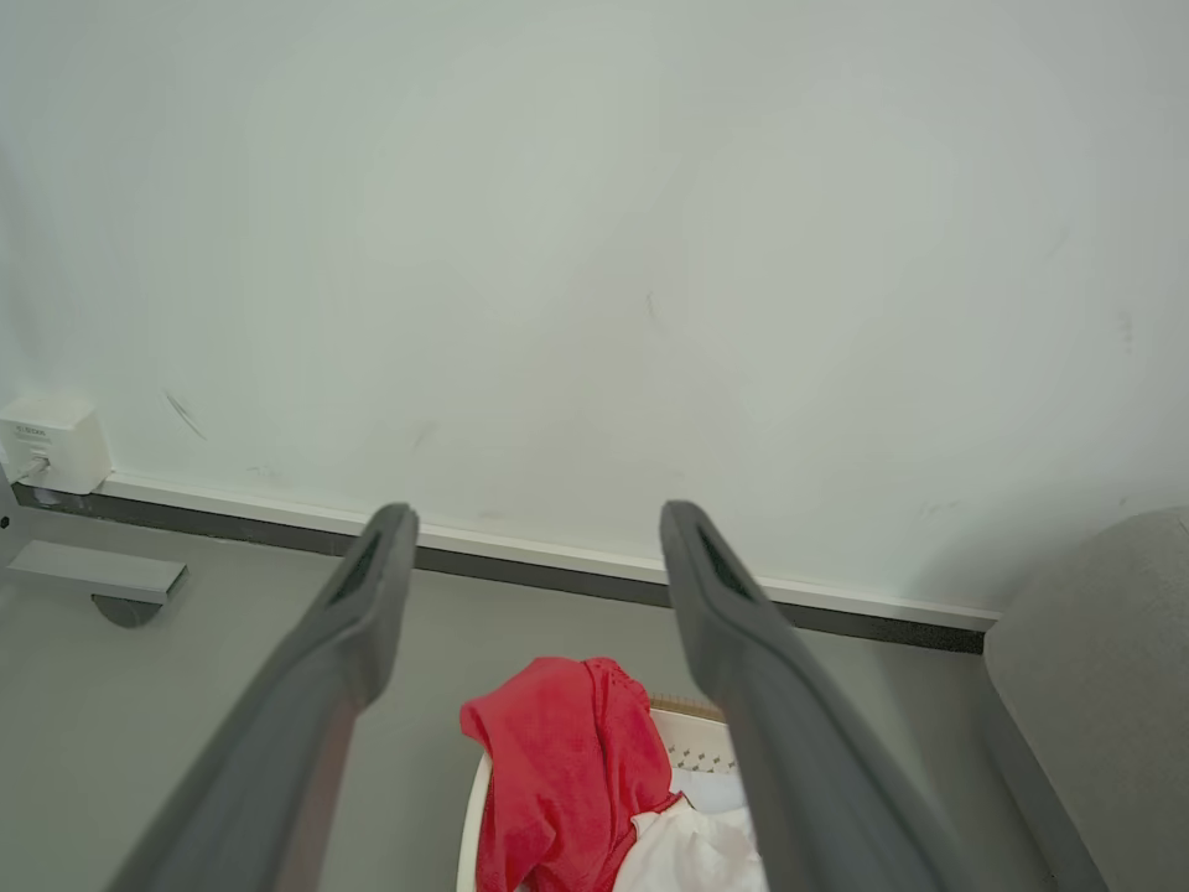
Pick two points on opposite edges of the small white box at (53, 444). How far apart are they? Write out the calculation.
Physical size ≈ 10.9 cm
Edge pixels: (40, 398), (67, 492)
Size in the image = √((67 − 40)² + (492 − 398)²) = 98 px
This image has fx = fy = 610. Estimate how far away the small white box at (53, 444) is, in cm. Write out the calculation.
Distance from the camera = focal length × physical size / size in the image = 610 × 10.9 / 98 = 67.8 cm
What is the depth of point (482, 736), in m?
0.41
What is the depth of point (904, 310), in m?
0.55
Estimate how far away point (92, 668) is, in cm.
59.8
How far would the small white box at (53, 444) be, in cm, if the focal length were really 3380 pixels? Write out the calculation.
Distance from the camera = focal length × physical size / size in the image = 3380 × 10.9 / 98 = 375.9 cm
